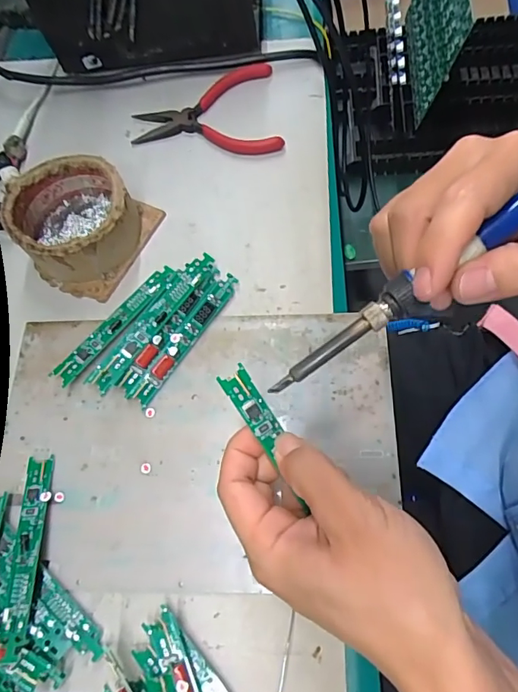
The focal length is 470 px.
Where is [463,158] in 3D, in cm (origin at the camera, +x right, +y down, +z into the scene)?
(9.8, -9.0, 22.5)

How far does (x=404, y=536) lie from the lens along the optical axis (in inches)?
7.73

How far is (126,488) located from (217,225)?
0.654 feet

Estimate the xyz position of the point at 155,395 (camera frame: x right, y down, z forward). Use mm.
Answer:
(-68, 32, 311)

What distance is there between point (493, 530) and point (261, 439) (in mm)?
291

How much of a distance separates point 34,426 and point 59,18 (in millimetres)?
327

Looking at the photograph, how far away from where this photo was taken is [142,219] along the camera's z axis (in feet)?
1.199

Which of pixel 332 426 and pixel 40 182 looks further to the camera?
pixel 40 182

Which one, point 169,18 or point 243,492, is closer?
point 243,492

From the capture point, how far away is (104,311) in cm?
34.3

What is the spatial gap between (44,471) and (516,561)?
1.248ft

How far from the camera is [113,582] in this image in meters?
0.272

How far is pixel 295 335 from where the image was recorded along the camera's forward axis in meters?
0.318

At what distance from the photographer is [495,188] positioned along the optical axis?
0.199 meters

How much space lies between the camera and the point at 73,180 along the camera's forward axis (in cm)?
36.2

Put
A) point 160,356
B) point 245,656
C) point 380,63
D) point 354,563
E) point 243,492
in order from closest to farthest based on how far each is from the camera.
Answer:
point 354,563, point 243,492, point 245,656, point 160,356, point 380,63

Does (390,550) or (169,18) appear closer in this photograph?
(390,550)

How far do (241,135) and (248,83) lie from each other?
6.3cm

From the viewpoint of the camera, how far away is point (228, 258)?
347 mm

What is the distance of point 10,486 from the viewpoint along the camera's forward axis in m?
0.298

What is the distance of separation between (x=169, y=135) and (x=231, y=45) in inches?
3.84

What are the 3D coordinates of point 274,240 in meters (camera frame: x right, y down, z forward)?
(0.012, -0.078, 0.349)

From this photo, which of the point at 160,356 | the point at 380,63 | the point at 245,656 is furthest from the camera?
the point at 380,63
